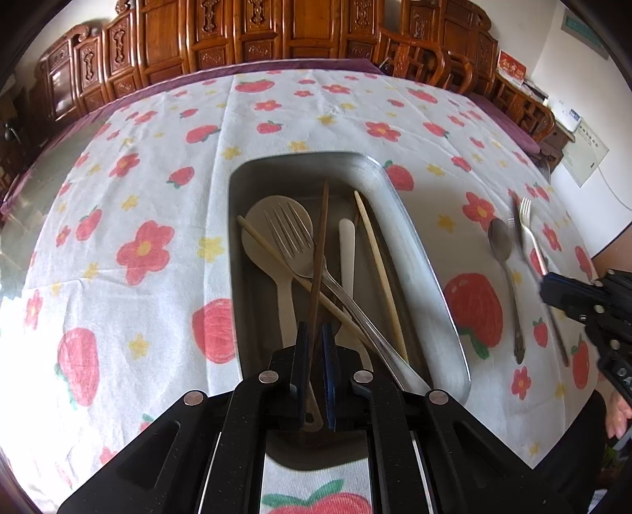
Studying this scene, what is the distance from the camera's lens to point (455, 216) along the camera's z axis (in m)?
0.241

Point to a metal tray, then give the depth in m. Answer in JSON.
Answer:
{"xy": [409, 257], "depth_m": 0.163}

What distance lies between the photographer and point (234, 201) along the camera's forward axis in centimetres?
16.7

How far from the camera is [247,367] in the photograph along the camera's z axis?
119mm

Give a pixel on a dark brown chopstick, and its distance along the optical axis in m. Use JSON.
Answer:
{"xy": [321, 245], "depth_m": 0.181}

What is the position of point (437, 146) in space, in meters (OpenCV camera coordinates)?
(0.189, -0.190, 0.309)

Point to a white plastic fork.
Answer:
(525, 208)

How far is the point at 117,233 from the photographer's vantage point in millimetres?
198

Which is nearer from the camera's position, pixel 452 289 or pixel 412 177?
pixel 452 289

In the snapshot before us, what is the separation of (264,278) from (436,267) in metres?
0.154

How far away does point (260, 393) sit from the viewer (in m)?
0.071

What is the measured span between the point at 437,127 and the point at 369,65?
31.48 inches

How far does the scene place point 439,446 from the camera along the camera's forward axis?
0.046m

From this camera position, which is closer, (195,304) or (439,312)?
(439,312)

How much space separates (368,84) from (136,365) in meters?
0.612

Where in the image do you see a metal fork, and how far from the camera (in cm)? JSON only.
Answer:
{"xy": [292, 237], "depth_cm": 17.9}

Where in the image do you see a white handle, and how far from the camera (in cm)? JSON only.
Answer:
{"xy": [347, 245], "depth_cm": 19.4}

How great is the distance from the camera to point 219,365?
0.508ft

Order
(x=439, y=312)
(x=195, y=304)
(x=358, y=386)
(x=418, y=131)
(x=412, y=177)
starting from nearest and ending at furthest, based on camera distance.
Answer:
(x=358, y=386) < (x=439, y=312) < (x=195, y=304) < (x=412, y=177) < (x=418, y=131)

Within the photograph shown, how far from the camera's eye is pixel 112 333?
5.99 inches

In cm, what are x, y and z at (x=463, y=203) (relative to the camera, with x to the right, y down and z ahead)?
(18.4, -8.1, 25.4)

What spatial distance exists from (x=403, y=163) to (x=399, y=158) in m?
0.011

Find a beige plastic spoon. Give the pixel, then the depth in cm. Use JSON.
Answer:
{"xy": [259, 212], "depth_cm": 18.1}
